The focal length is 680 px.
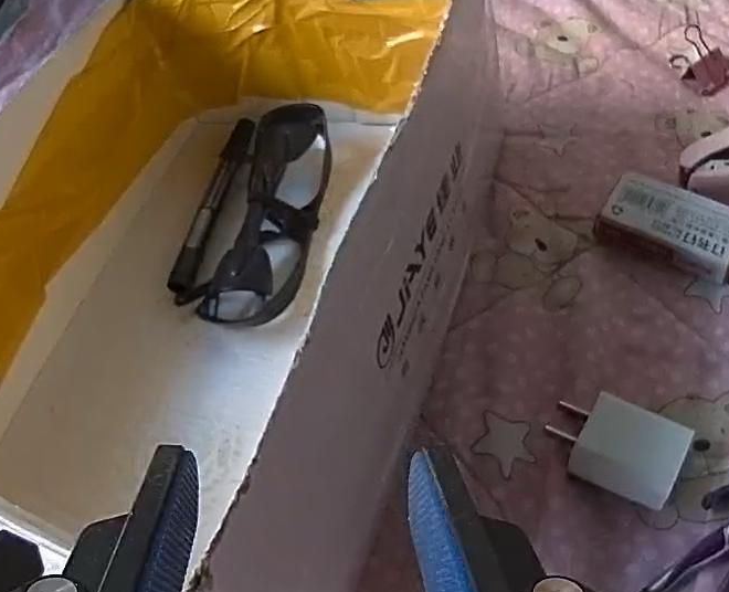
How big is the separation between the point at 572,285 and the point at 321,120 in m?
0.171

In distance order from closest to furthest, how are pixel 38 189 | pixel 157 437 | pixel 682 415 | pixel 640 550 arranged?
pixel 640 550
pixel 682 415
pixel 157 437
pixel 38 189

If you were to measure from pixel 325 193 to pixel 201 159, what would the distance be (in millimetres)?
101

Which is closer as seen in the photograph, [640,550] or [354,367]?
[354,367]

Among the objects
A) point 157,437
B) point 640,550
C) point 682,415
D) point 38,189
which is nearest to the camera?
point 640,550

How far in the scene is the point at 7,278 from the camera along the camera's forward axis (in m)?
0.332

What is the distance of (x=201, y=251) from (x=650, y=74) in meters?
0.293

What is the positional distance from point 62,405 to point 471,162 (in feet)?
0.805

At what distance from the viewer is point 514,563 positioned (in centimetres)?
8.8

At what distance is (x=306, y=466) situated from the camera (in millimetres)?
181

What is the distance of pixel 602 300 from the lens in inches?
11.81

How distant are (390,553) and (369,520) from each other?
2.5 cm

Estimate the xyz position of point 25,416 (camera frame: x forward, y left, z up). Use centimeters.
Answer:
(34.0, 18.6, -6.8)

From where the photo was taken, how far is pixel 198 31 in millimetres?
398

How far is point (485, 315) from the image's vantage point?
0.312 meters

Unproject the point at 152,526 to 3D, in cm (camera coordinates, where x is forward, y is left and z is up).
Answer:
(9.2, 3.0, -3.4)

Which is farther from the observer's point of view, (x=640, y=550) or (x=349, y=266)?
(x=640, y=550)

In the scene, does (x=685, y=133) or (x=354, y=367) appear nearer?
(x=354, y=367)

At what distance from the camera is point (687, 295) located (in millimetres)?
291

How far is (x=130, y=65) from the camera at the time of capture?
0.398 m

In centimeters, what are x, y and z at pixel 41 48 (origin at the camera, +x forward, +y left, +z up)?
(64.6, 34.6, 27.2)

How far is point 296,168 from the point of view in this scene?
0.380 m
